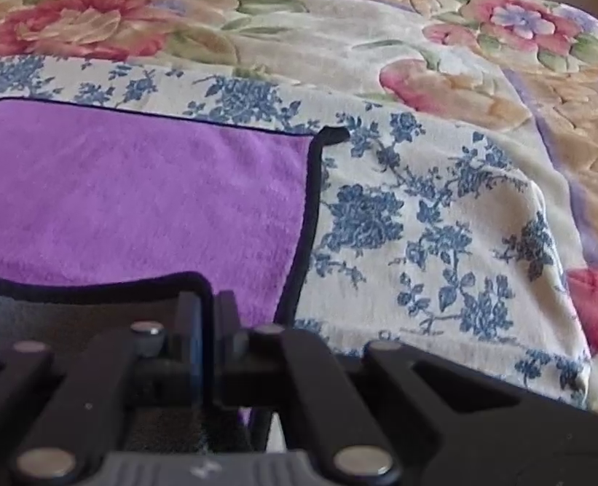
**Report the depth value at the surface at (128, 48). (in inches) Digits only.**
20.0

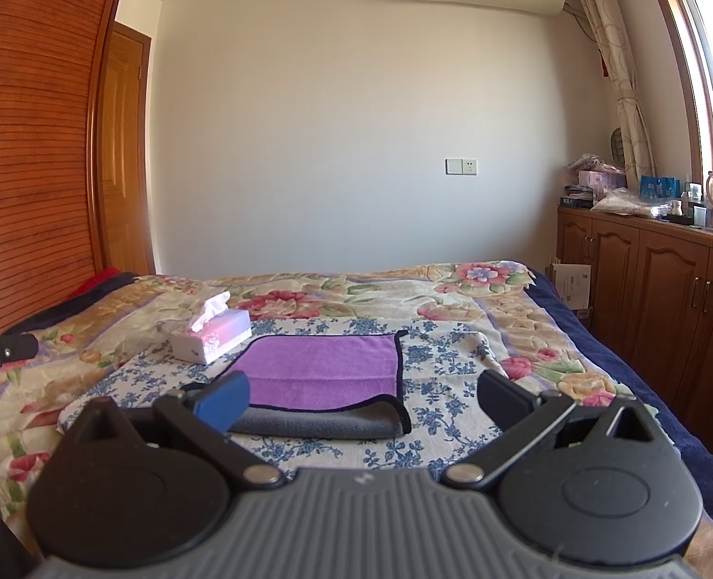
**Report the depth value at the surface at (548, 290). (in inches) Digits only.**
33.5

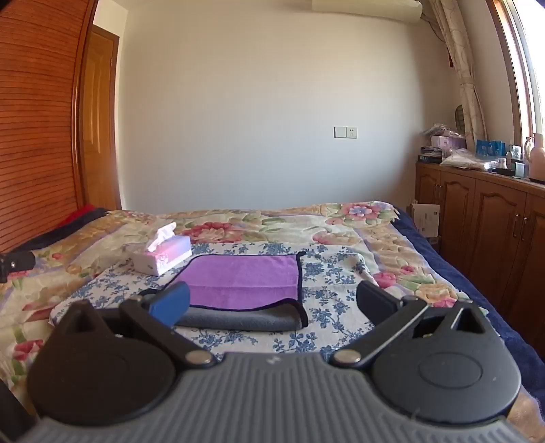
**Report the depth value at the surface at (113, 68). (in inches) Digits only.**
57.1

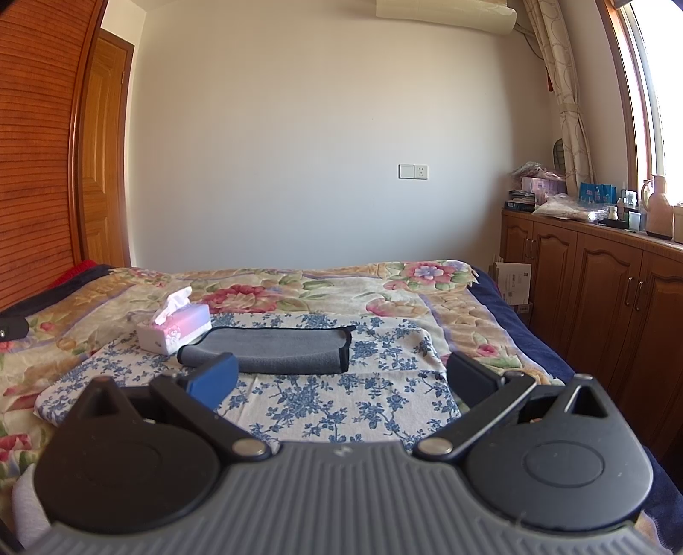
**Report the depth value at the surface at (571, 138). (in inches) Digits only.**
44.6

